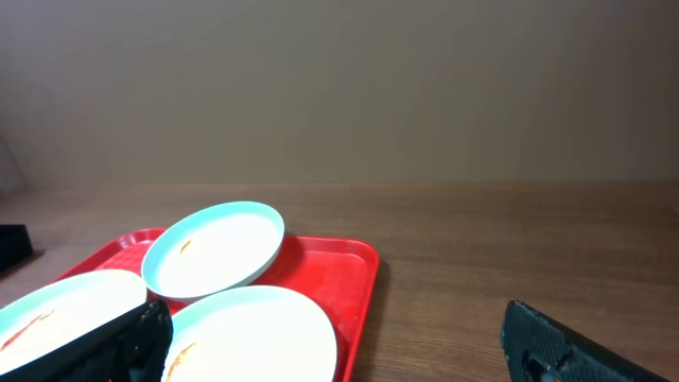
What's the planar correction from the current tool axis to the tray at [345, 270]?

0.9 cm right, 18.1 cm down

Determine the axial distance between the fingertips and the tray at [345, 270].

~25.5 cm

